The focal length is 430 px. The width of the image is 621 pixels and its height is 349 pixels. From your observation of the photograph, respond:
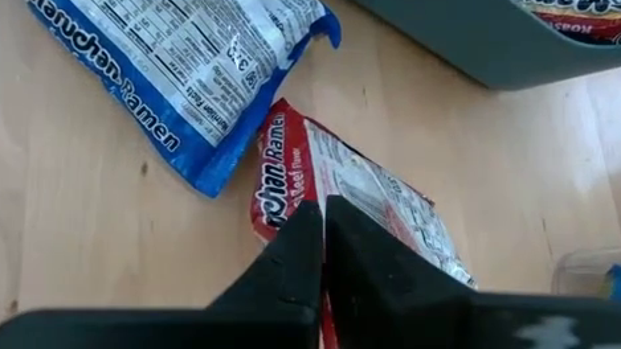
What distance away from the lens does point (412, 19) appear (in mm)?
255

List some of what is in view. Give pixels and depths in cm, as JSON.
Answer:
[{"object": "blue-and-white packet", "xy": [171, 33], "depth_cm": 17.1}]

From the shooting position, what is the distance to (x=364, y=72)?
0.260m

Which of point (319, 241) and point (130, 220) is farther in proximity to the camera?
point (130, 220)

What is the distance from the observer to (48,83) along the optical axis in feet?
0.606

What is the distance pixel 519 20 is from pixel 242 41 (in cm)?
14.4

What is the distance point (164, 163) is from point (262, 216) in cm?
8.5

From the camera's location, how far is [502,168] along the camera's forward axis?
0.291 meters

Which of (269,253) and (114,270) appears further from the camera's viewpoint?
(114,270)

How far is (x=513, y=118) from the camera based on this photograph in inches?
12.02

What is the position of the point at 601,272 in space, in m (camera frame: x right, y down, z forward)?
(0.194, 0.065, 0.304)

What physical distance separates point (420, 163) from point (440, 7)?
0.089 m

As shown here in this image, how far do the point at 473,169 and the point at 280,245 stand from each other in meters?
0.227

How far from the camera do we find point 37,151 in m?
0.178

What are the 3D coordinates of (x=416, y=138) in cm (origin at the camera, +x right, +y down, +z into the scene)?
(6.4, -2.2, 26.7)

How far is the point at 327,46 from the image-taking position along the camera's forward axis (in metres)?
0.253

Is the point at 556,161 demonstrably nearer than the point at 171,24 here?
No

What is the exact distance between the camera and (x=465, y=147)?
0.282 meters
